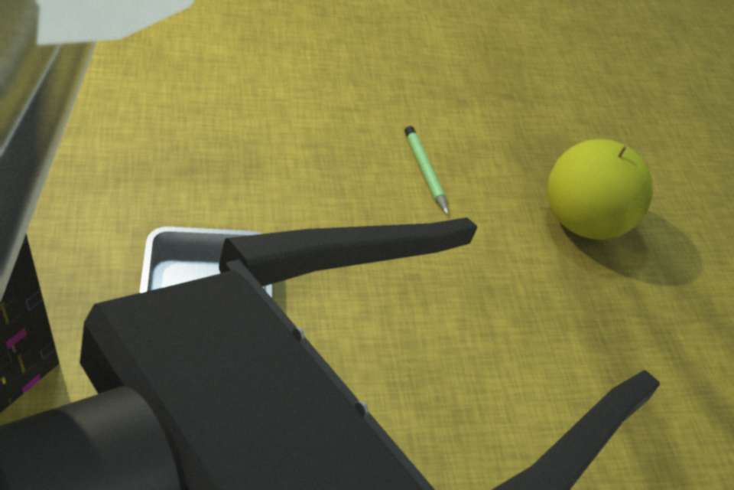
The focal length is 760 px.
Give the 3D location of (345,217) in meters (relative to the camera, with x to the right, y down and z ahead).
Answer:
(-0.017, -0.022, 0.602)

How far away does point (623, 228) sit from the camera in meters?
0.598

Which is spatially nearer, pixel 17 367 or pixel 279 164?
pixel 17 367

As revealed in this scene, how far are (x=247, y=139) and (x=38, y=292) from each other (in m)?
0.258

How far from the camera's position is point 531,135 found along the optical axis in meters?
0.707

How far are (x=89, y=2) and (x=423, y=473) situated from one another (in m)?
0.415

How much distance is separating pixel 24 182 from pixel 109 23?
0.171ft

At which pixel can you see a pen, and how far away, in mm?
[426, 167], 642 mm

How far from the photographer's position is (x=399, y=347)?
535mm

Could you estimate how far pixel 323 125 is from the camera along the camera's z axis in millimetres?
664

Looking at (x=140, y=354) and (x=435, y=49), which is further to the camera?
(x=435, y=49)

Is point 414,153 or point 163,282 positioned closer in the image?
point 163,282

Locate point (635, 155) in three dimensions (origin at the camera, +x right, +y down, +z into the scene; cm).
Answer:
(21.1, -7.0, 59.9)

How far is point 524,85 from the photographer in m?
0.753

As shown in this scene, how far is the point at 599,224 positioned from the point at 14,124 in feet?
1.727

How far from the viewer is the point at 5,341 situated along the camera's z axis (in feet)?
1.372

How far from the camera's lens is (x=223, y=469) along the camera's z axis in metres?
0.194

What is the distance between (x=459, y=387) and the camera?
0.523 m
